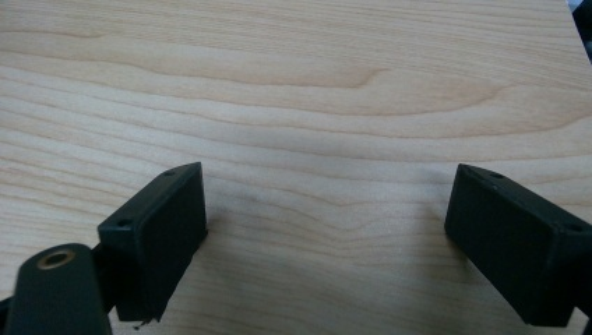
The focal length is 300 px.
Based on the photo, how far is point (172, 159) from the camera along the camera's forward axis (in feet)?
0.374

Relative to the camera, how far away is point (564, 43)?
5.54 inches

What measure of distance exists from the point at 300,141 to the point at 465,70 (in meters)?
0.082

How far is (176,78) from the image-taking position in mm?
133

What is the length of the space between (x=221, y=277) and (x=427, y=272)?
0.064 meters

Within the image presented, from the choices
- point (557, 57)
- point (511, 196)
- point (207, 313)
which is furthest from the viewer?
point (557, 57)

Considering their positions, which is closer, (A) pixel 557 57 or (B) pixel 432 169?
(B) pixel 432 169

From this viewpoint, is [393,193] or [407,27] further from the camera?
[407,27]

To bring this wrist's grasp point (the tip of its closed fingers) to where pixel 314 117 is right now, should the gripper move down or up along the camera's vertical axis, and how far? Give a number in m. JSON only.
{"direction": "up", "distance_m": 0.026}

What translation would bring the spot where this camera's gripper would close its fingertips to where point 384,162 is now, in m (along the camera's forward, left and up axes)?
(0.000, -0.024, 0.008)

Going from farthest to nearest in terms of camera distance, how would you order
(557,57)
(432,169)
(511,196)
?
(557,57)
(432,169)
(511,196)

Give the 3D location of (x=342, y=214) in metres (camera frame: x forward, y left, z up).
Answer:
(0.103, -0.016, -0.016)

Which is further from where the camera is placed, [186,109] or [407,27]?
[407,27]

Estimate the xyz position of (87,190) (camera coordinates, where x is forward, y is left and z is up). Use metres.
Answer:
(0.109, 0.075, -0.008)

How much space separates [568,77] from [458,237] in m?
0.101

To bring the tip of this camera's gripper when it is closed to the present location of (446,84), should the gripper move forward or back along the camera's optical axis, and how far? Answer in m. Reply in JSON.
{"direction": "forward", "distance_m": 0.018}

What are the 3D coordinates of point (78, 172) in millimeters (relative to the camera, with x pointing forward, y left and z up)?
(112, 81, -2)

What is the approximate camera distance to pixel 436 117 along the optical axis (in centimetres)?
12.2

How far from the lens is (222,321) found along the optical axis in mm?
89

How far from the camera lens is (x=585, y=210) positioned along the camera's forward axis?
103 millimetres

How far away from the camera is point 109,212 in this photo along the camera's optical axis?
105mm

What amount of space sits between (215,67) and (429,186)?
0.102 metres

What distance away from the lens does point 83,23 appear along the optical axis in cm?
15.1

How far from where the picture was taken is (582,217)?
0.335 ft

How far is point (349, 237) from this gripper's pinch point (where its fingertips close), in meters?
0.023

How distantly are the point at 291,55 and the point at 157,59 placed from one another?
6.2 cm

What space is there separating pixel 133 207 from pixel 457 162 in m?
0.107
